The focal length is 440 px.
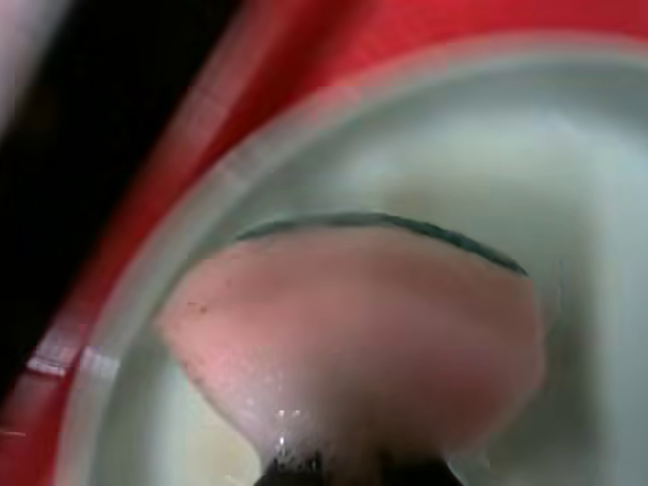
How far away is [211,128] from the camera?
9.0 centimetres

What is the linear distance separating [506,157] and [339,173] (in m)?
0.036

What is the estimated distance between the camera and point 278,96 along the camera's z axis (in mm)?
90

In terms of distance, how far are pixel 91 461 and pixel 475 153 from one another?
105mm

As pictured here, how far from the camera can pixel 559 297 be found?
0.096 meters

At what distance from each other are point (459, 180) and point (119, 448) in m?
0.092

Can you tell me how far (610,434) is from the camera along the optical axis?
102mm

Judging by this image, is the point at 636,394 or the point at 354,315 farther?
the point at 636,394

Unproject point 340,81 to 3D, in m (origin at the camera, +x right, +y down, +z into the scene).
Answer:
(0.004, -0.033, 0.090)

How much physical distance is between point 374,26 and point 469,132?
0.029 m

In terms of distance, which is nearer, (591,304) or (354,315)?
(354,315)

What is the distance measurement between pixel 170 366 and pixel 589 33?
0.378ft

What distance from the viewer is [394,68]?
8.9 cm

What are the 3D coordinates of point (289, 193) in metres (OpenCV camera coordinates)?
(-0.007, -0.010, 0.089)

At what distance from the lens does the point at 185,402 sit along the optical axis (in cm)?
9.5

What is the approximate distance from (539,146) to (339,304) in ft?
0.180

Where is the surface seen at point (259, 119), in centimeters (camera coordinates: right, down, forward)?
(-1.3, -2.5, 9.1)

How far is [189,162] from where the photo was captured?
3.57 inches

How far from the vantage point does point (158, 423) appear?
9.6cm

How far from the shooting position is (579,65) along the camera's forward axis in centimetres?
8.6
